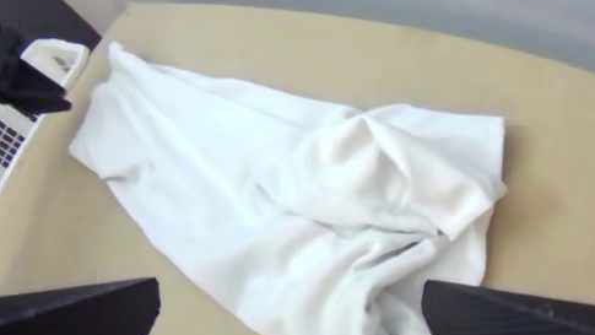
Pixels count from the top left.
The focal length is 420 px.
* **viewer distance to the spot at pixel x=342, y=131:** 12.0 inches
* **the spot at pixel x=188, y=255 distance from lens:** 14.9 inches
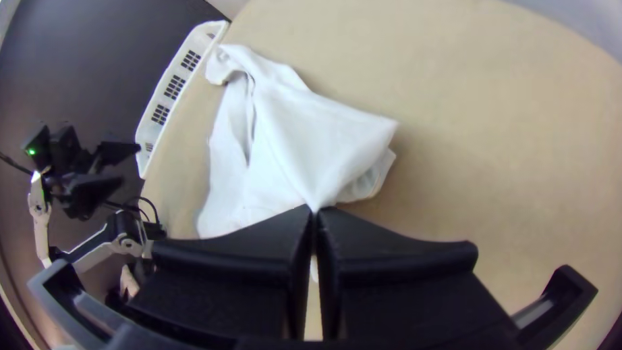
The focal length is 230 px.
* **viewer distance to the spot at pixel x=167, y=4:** 36.7 inches
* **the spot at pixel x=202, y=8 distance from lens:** 43.6 inches
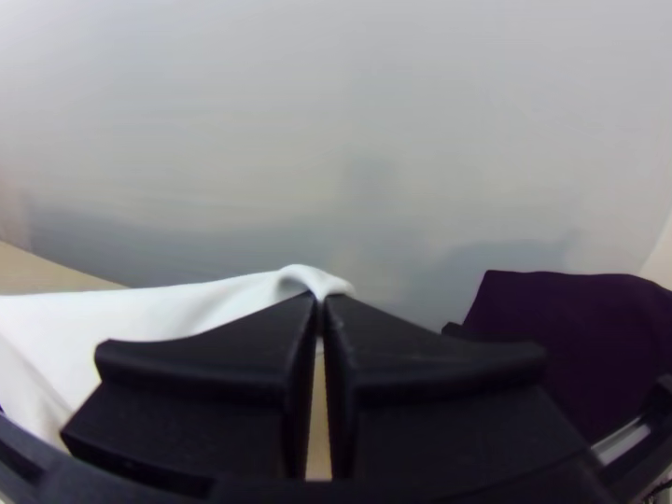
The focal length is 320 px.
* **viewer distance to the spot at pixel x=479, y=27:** 10.7 inches
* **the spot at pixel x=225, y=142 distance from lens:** 15.7 inches
